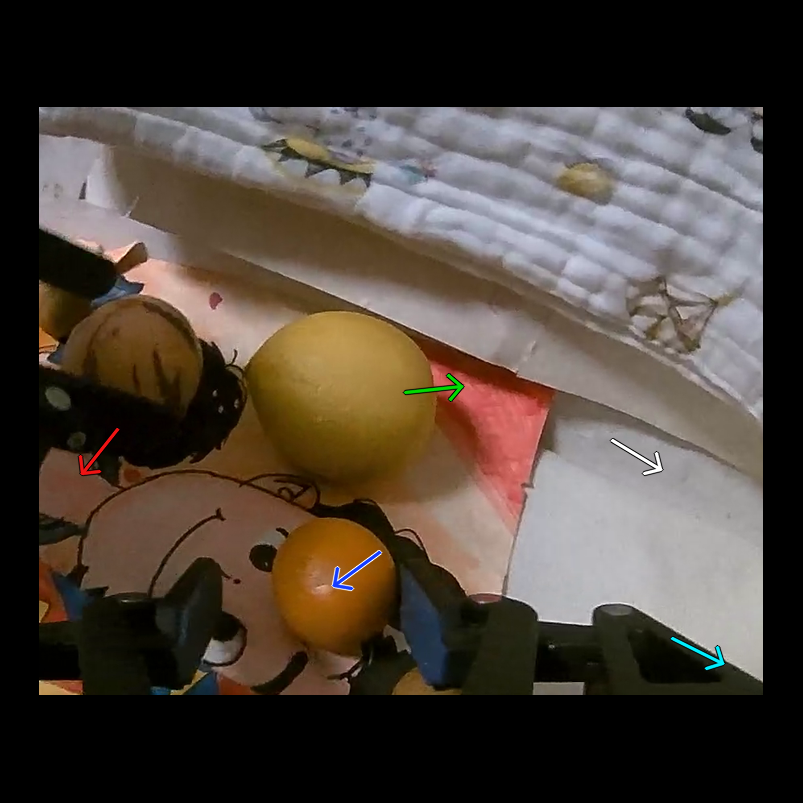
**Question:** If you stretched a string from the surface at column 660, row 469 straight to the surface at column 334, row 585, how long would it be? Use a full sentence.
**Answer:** Measured in 3D, the distance from the surface at column 660, row 469 to the surface at column 334, row 585 is 160 mm.

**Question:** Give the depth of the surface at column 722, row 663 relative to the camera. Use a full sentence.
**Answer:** The distance between the lens and the surface at column 722, row 663 is 72 mm.

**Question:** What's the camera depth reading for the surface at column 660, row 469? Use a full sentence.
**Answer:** From where the picture was taken, the surface at column 660, row 469 is about 239 mm away.

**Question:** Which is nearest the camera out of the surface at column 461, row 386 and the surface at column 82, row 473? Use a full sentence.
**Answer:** Looking at the surface at column 461, row 386 and the surface at column 82, row 473, what sits nearer the lens is the surface at column 82, row 473.

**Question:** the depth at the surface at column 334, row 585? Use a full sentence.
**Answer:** In this image, the depth of the surface at column 334, row 585 is roughly 144 mm.

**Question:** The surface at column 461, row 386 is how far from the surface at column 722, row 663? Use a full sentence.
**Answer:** Measured in 3D, the distance from the surface at column 722, row 663 to the surface at column 461, row 386 is 178 mm.

